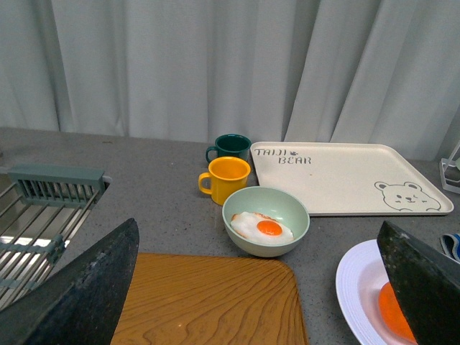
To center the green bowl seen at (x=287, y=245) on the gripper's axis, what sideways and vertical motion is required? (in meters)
right: 0.07, then down: 0.22
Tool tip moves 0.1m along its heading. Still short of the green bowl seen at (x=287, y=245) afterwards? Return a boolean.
True
